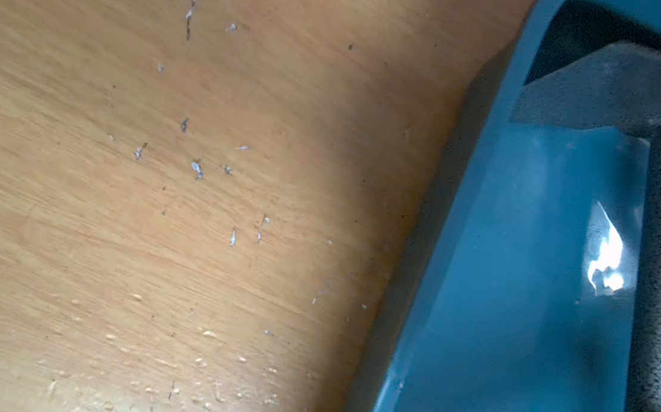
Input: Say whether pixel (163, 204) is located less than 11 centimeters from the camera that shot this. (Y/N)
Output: N
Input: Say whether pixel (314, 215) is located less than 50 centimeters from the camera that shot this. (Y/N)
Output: Y
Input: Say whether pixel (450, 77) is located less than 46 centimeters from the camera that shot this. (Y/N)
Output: Y
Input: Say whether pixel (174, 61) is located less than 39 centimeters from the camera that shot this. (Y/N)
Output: Y
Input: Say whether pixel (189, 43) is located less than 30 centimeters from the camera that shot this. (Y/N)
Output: Y
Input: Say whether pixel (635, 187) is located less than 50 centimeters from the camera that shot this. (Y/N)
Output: Y
